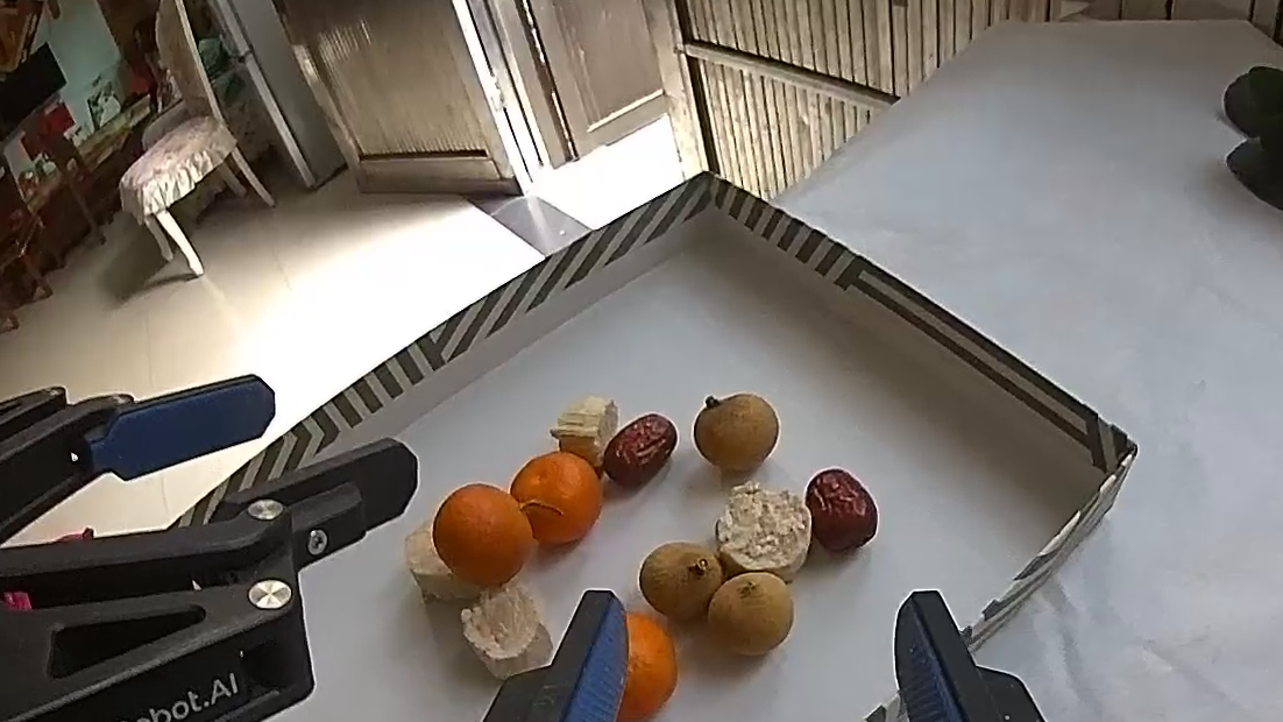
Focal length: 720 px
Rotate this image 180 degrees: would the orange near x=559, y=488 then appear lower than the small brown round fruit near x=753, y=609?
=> Yes
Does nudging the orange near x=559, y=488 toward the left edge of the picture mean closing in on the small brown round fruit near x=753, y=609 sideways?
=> No
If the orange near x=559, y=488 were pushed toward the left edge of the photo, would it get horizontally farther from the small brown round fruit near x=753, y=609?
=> Yes
